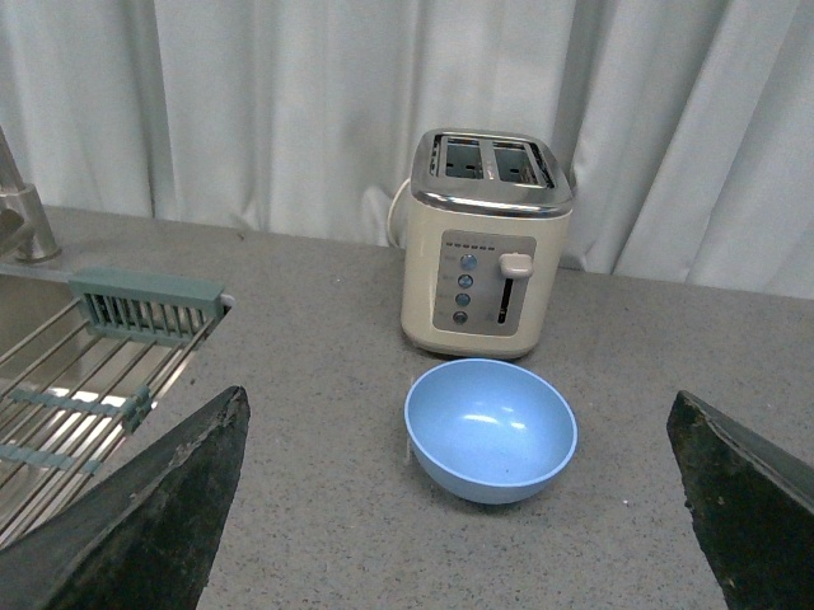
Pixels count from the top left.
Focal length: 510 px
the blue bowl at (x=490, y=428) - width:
5.3 inches
